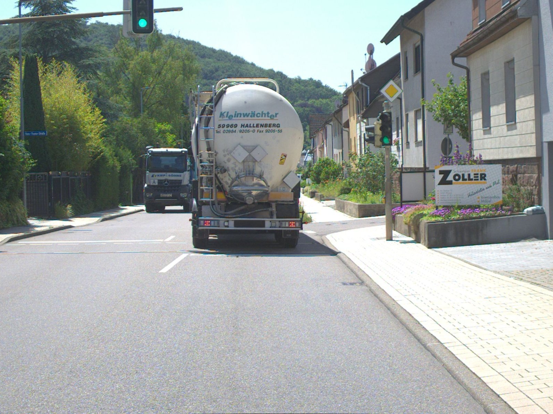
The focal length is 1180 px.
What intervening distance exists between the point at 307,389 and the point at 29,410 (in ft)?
6.99

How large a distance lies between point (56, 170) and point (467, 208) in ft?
91.9

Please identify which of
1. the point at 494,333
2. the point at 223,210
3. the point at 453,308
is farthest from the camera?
the point at 223,210

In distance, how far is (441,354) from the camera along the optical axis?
10382 mm

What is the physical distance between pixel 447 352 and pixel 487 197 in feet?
54.7

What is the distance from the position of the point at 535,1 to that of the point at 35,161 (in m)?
20.7

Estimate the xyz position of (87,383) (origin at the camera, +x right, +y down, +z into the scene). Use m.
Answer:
(-1.44, 1.34, 9.02)

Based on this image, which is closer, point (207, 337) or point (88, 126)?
point (207, 337)

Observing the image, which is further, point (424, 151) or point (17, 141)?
point (424, 151)

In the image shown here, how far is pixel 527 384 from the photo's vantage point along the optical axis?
28.0ft

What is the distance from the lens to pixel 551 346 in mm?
10137

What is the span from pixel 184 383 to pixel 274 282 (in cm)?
934

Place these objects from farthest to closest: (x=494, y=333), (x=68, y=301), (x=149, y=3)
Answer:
(x=149, y=3) > (x=68, y=301) > (x=494, y=333)

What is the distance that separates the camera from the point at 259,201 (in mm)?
25586

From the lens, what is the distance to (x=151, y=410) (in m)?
7.89

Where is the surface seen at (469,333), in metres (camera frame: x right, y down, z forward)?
(1.87, 1.22, 11.48)

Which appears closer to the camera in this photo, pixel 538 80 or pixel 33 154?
pixel 538 80

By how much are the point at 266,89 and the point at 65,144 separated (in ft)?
92.5

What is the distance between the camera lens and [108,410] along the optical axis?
791 centimetres

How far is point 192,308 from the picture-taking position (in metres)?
14.3

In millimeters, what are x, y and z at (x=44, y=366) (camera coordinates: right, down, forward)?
(-1931, 1320, 9860)

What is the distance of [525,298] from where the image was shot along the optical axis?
14224 millimetres

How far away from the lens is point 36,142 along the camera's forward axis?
42.8m
